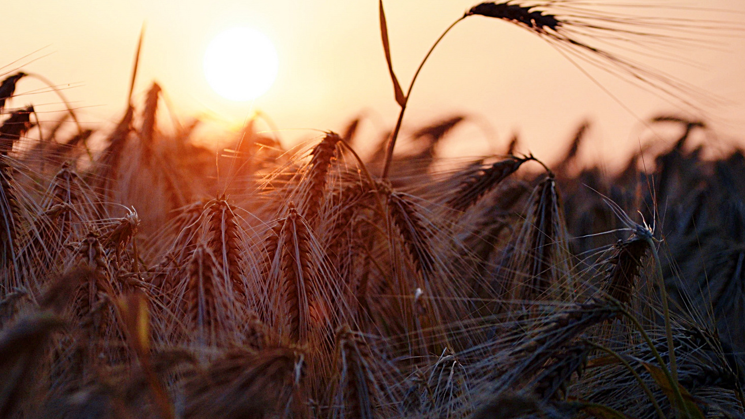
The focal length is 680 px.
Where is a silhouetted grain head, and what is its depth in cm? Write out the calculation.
Position in the image: (542, 237)
Opposite edges: (537, 297), (548, 172)
Apparent span = sqrt((548 - 537)^2 + (297 - 172)^2) = 125 px
Actual span ≈ 10.0 cm
Depth = focal length * actual span / apparent span = 680 * 10.0 / 125 = 54.4 cm
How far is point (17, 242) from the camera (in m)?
0.468
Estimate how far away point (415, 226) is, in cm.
50.0
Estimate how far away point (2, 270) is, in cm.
45.6
